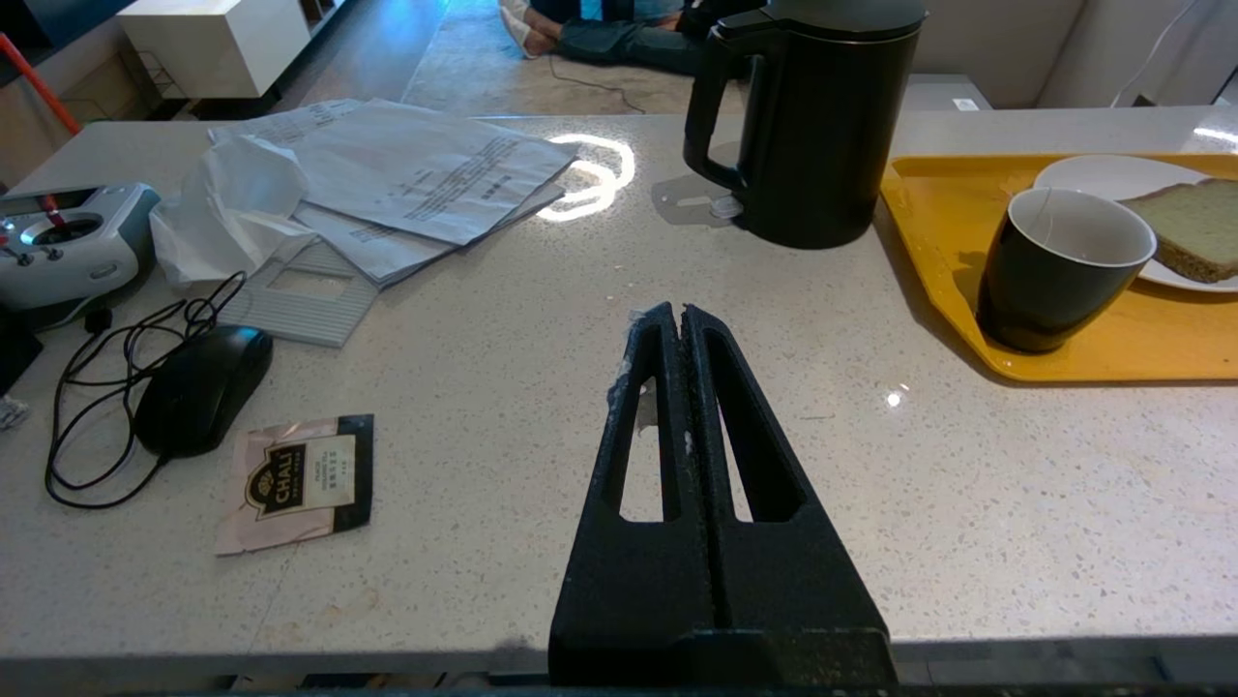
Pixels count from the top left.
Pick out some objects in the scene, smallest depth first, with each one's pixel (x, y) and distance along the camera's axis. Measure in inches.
black cup: [1057, 258], 15.9 in
tea bag packet: [298, 481], 16.0 in
black computer mouse: [191, 402], 16.9 in
black electric kettle: [830, 76], 18.2 in
gray electronic device: [62, 252], 19.1 in
bread slice: [1194, 226], 21.1 in
crumpled white tissue: [231, 214], 22.3 in
yellow tray: [947, 212], 23.6 in
white plate: [1112, 177], 23.7 in

